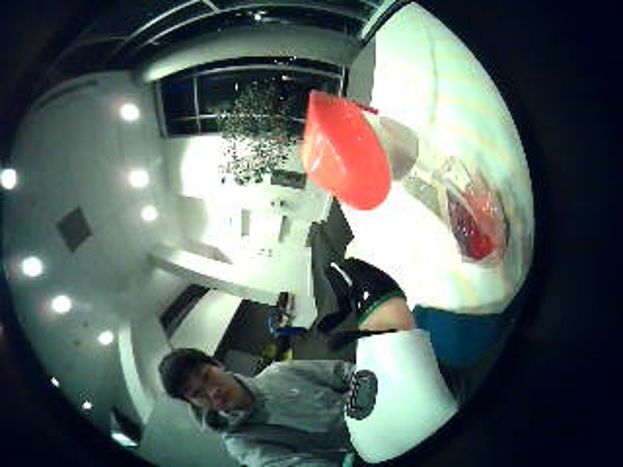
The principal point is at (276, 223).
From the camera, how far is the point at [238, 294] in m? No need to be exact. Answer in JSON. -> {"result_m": 3.0}
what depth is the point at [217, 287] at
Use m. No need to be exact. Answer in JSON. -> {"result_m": 3.0}
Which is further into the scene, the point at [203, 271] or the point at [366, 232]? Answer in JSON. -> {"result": "point at [203, 271]"}
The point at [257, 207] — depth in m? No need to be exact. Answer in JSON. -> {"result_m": 3.4}
